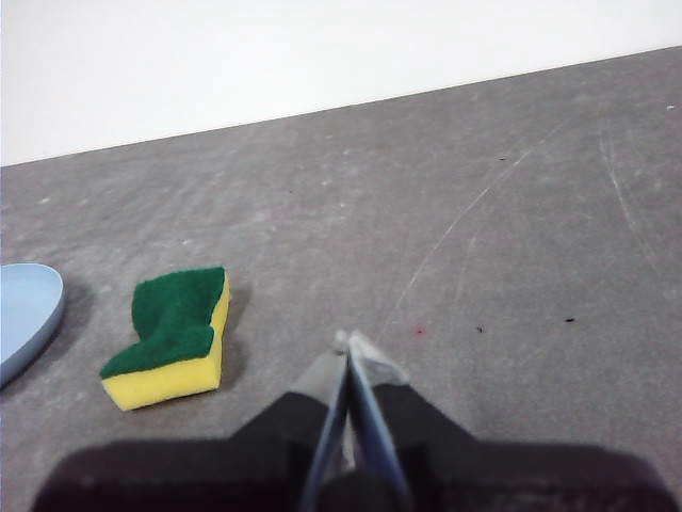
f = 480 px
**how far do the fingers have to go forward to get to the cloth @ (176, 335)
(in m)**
0.144 meters.

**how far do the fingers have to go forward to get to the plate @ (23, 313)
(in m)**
0.246 meters.

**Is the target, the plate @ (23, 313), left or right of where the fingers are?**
Left.

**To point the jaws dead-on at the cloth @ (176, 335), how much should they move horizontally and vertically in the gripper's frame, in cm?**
Left by 10.7 centimeters / down by 8.2 centimeters.

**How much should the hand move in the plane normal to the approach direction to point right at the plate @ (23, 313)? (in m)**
Left by 0.274 meters / down by 0.121 meters.

